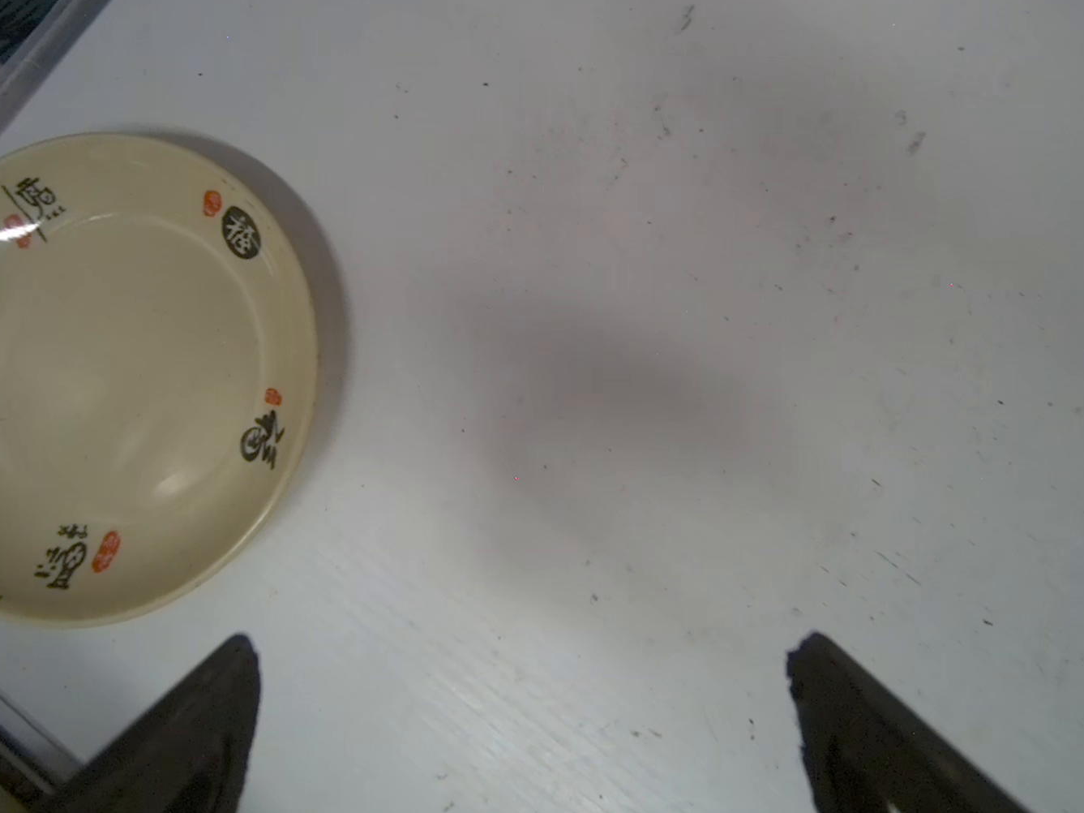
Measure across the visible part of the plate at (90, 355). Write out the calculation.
Actual span ≈ 15.0 cm
Opposite edges: (85, 135), (85, 623)
Apparent span = 623 - 135 = 488 px
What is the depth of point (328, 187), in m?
0.205
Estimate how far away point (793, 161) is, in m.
0.206
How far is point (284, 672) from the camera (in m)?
0.186
